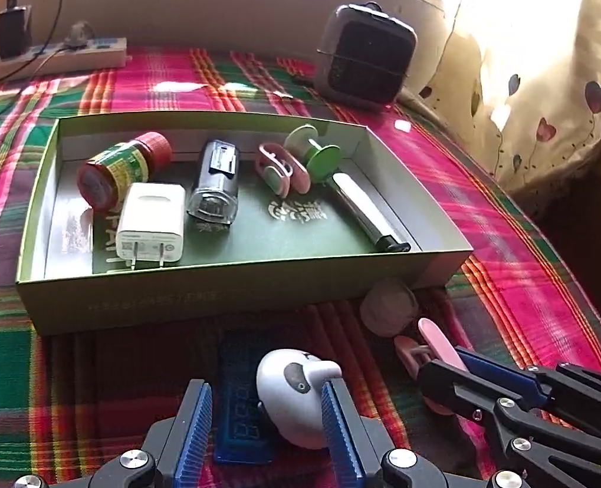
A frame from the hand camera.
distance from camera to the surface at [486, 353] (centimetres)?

20.1

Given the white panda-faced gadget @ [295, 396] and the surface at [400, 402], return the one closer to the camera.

white panda-faced gadget @ [295, 396]

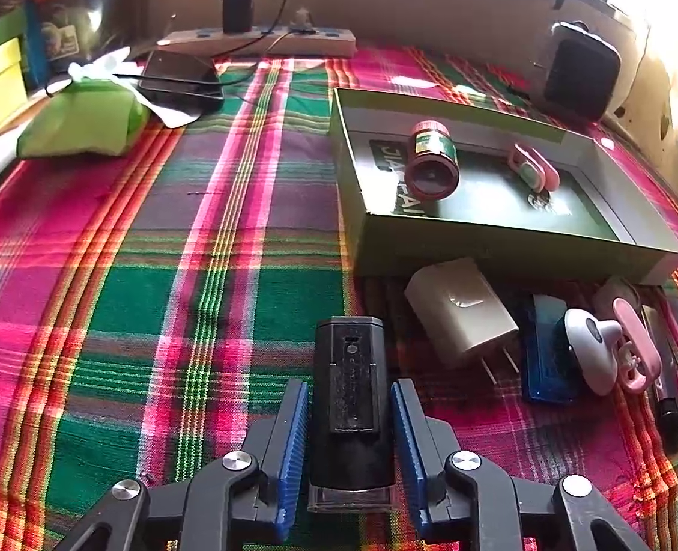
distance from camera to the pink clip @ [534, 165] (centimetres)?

23.5

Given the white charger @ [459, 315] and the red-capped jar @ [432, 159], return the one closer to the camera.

white charger

